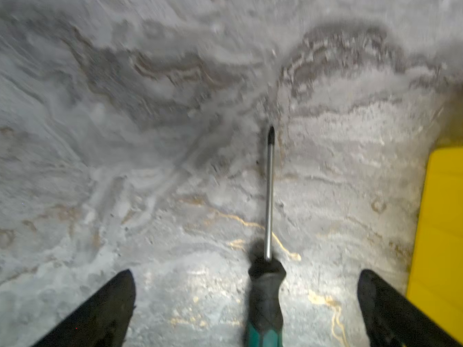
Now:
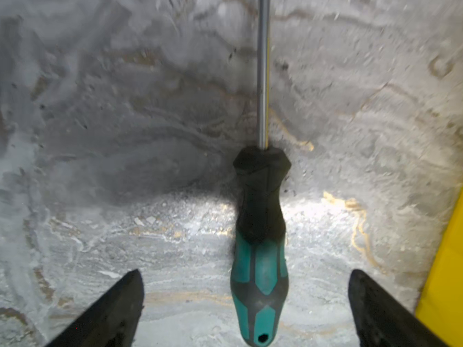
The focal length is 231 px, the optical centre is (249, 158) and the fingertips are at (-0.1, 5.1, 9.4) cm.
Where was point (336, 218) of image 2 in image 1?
[319, 312]
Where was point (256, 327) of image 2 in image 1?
out of view
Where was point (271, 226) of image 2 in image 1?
[274, 318]
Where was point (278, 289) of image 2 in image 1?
out of view
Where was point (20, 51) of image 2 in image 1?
[121, 195]
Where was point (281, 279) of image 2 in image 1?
out of view
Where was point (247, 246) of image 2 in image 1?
[256, 335]
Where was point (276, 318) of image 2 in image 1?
out of view
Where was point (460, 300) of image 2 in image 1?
out of view
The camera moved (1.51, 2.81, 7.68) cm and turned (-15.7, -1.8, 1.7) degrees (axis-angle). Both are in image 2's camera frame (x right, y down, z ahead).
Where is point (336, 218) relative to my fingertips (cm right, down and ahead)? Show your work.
Match in image 1: (319, 312)
Lens distortion: small
Without the rotation = (319, 312) rotated by (15.7, 1.8, -1.7) degrees = (321, 232)
Disparity in x = 321 - 336 = -15 px
Pixels from centre = 321 - 249 = 72 px
Depth = (focal length * move right - pixels from centre * move ahead) / disparity = (231 * 1.51 - 72 * 7.68) / (-15) = (348.81 - 552.96) / (-15) = -204.15 / (-15) = 13.6 cm
Right of the camera: about 5.1 cm
Down from the camera: about 3.3 cm
From the fingertips = (right, down, depth) - fingertips = (5.1, 3.3, 13.6) - (-0.1, 5.1, 9.4) = (5.2, -1.8, 4.2) cm
Between the fingers? no
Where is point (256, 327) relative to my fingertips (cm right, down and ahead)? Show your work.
Match in image 1: out of view, so can't triangulate
Depth: about 11.9 cm
Right of the camera: about 0.4 cm
Down from the camera: about 8.1 cm
From the fingertips = (right, down, depth) - fingertips = (0.4, 8.1, 11.9) - (-0.1, 5.1, 9.4) = (0.5, 3.0, 2.5) cm
Between the fingers? no
